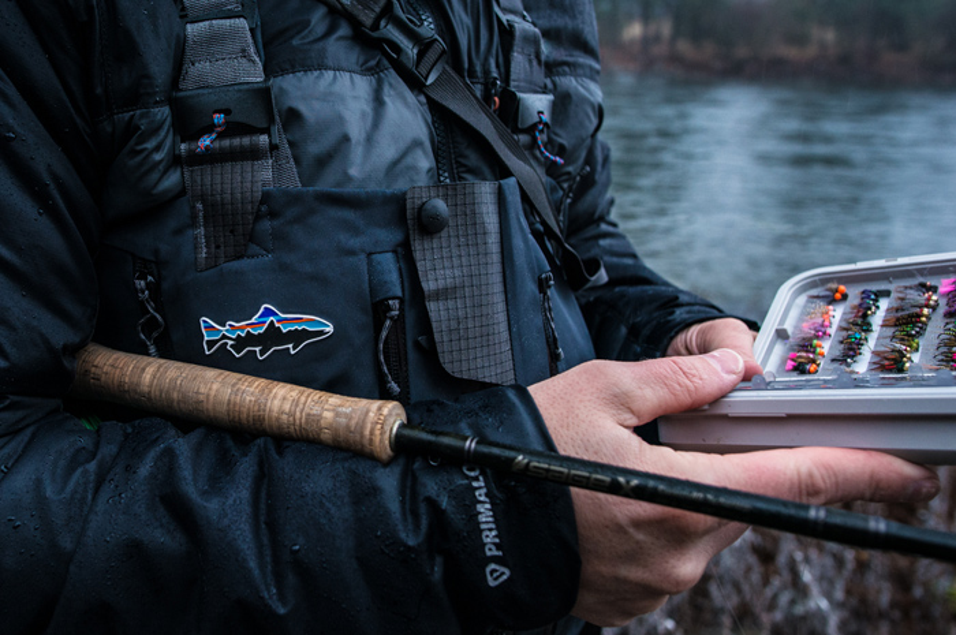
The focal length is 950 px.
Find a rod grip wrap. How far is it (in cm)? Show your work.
Pixel: (236, 402)
Opposite edges: (78, 369), (392, 432)
Apparent span = √((392 − 78)² + (432 − 369)²) = 320 px
Actual span ≈ 17.9 cm
Distance from the camera = focal length × actual span ÷ apparent span = 950 × 17.9 ÷ 320 = 53.1 cm
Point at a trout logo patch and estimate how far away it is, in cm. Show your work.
Pixel: (264, 333)
Opposite edges: (202, 337), (332, 329)
Apparent span = √((332 − 202)² + (337 − 329)²) = 130 px
Actual span ≈ 7.6 cm
Distance from the camera = focal length × actual span ÷ apparent span = 950 × 7.6 ÷ 130 = 55.5 cm
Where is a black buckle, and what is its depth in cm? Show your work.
Pixel: (226, 103)
Opposite edges: (172, 114), (273, 108)
Apparent span = √((273 − 172)² + (114 − 108)²) = 101 px
Actual span ≈ 5.7 cm
Distance from the camera = focal length × actual span ÷ apparent span = 950 × 5.7 ÷ 101 = 53.6 cm
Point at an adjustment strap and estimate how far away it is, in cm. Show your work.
Pixel: (518, 167)
Opposite edges: (441, 71), (597, 284)
Apparent span = √((597 − 441)² + (284 − 71)²) = 264 px
Actual span ≈ 17.6 cm
Distance from the camera = focal length × actual span ÷ apparent span = 950 × 17.6 ÷ 264 = 63.3 cm
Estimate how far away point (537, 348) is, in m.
0.633
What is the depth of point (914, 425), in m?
0.492
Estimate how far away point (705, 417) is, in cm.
55.0
